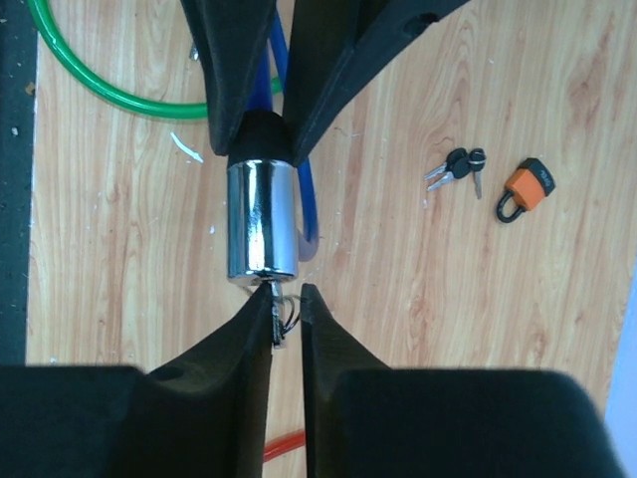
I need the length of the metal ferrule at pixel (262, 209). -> 4.1 centimetres
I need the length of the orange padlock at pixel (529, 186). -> 6.9 centimetres
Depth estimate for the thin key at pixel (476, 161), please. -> 44.1 centimetres
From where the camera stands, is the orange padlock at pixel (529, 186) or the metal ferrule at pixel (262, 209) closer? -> The metal ferrule
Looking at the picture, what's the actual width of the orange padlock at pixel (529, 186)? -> 4.3 centimetres
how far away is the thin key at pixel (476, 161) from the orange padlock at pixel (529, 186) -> 7.3 centimetres
